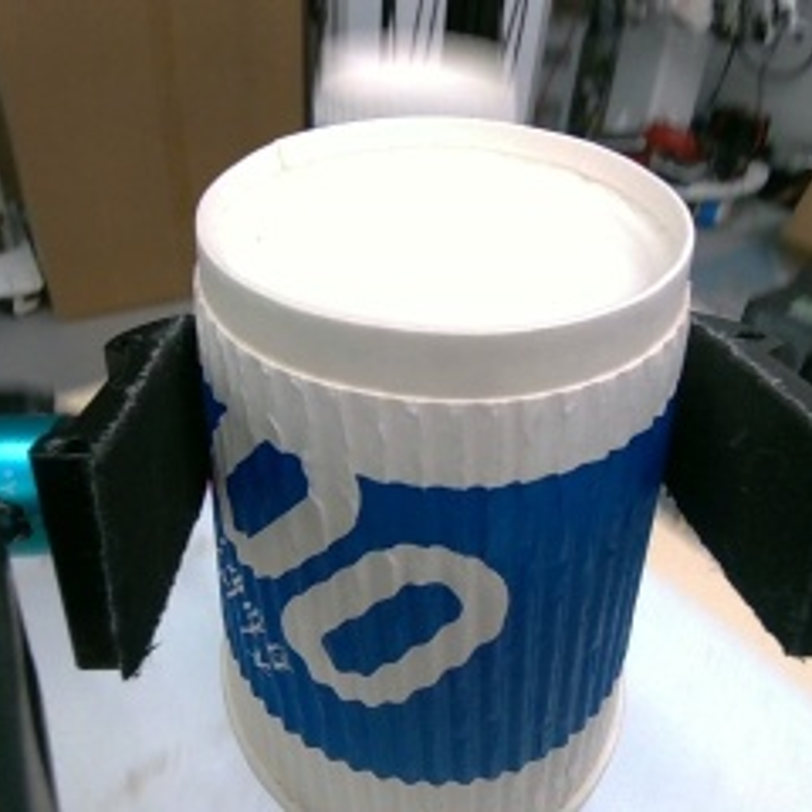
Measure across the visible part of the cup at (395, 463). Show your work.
Real size ~ 5.4 cm
Endpoints: (214, 463), (661, 463)
Apparent size = 661 - 214 = 447 px
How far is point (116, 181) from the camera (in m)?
1.898
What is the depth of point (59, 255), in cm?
194.9
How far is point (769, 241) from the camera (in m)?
2.624
